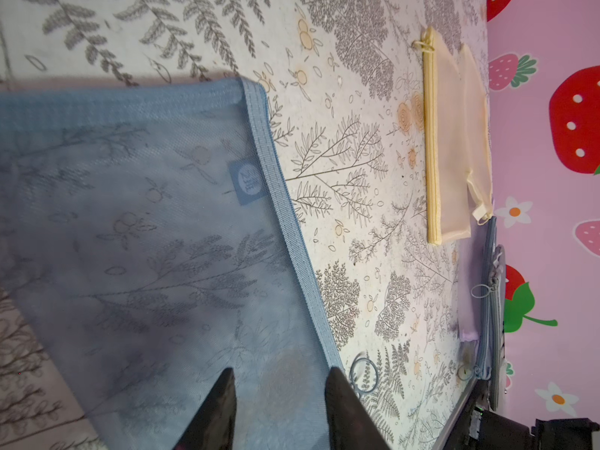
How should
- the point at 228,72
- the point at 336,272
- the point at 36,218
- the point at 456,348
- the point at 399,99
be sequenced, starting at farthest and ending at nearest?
the point at 456,348 > the point at 399,99 > the point at 336,272 > the point at 228,72 > the point at 36,218

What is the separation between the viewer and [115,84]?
94 mm

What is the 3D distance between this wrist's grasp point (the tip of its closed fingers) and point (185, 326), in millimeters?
48

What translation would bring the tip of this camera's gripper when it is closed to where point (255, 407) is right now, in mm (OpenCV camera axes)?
(-18, 37, 36)

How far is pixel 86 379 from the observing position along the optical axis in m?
0.08

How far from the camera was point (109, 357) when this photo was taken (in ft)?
0.29

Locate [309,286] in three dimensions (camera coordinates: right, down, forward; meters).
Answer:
(0.005, 0.035, 0.151)

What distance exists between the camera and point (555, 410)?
0.54 metres

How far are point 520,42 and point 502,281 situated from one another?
470 mm

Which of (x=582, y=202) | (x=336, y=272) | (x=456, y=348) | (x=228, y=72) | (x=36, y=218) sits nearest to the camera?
(x=36, y=218)

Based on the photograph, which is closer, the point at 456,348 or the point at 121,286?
the point at 121,286

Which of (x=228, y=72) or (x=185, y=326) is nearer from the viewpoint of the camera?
(x=185, y=326)

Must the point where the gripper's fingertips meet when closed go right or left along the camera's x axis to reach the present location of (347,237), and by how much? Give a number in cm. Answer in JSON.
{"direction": "right", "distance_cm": 4.1}

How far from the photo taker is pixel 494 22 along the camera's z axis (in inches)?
22.42

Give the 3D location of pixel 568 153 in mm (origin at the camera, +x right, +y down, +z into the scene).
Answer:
(503, -125, 509)

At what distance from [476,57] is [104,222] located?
598 mm

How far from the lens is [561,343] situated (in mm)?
528

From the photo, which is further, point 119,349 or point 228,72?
point 228,72

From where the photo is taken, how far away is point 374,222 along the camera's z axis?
22.2 cm

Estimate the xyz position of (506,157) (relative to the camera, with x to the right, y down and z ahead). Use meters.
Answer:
(0.438, -0.133, 0.568)

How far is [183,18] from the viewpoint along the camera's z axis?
0.372ft

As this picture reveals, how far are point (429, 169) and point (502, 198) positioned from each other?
403 mm

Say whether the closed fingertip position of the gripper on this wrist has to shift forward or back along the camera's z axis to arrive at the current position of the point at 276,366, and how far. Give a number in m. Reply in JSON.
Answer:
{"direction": "forward", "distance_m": 0.046}

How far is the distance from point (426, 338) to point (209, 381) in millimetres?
265

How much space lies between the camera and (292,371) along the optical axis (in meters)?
0.15

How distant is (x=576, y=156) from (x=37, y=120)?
73.6 cm

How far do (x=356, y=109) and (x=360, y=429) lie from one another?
0.20m
